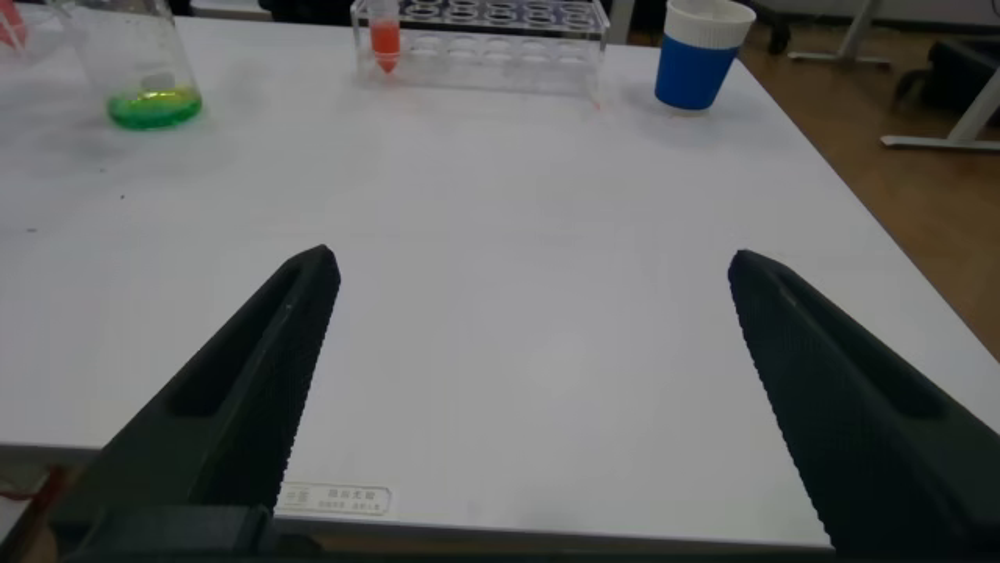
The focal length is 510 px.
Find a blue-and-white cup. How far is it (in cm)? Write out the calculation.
Location: (707, 28)
Edges: (661, 48), (733, 59)
Span in pixels = √((733 − 661)² + (59 − 48)²) = 73 px
Actual span ≈ 6.5 cm
Depth = focal length × actual span ÷ span in pixels = 510 × 6.5 ÷ 73 = 45.4 cm
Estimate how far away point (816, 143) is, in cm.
200.3
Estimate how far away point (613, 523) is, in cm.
21.7
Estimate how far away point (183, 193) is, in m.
0.367
